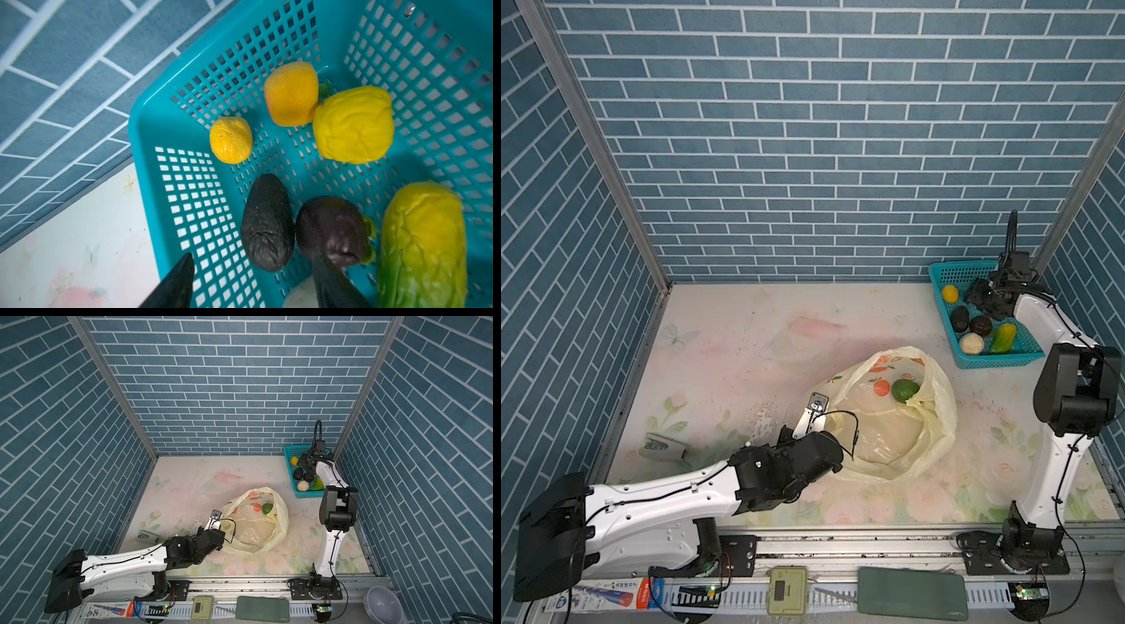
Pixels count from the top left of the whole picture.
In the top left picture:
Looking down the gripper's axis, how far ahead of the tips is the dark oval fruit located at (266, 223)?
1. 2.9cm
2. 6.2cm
2
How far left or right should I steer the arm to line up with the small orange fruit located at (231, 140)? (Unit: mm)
left by 19mm
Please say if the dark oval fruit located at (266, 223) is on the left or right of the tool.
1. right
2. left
1
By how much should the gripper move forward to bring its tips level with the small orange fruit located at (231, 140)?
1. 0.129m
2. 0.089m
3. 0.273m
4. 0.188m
1
